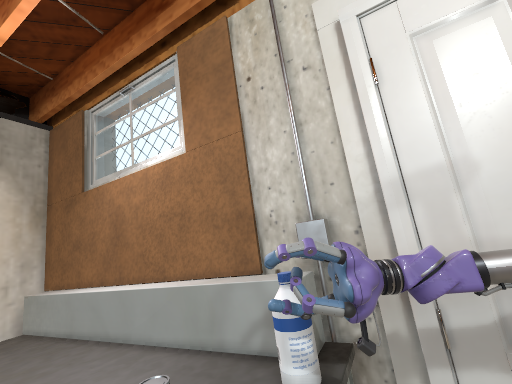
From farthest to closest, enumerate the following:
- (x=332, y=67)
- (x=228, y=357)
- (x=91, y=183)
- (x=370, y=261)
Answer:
(x=91, y=183) → (x=332, y=67) → (x=228, y=357) → (x=370, y=261)

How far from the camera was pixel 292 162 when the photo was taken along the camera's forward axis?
0.913 meters

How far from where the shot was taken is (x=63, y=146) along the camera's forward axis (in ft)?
5.658

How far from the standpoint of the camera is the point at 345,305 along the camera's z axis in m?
0.386

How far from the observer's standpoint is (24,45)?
1.444 m

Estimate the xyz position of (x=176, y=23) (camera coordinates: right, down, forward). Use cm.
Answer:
(-38.2, -81.0, 118.4)

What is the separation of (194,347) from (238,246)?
36.6 centimetres

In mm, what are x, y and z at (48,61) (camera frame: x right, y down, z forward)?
(-1328, -835, 1577)

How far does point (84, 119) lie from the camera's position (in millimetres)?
1663

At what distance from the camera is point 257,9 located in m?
1.073

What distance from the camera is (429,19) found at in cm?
71.4

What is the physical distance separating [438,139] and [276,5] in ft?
2.746

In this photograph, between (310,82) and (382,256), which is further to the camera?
(310,82)

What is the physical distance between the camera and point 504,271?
383mm

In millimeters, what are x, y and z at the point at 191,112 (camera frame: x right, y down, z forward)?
(-305, -376, 1164)

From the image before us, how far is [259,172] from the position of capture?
0.975 metres

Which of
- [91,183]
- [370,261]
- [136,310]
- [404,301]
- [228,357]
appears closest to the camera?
[370,261]

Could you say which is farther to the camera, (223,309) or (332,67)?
(332,67)

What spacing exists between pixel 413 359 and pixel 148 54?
5.843ft

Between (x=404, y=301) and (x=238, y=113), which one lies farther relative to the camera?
(x=238, y=113)

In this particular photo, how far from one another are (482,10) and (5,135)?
97.00 inches

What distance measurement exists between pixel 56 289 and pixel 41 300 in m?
0.219

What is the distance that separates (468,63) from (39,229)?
2.357 meters
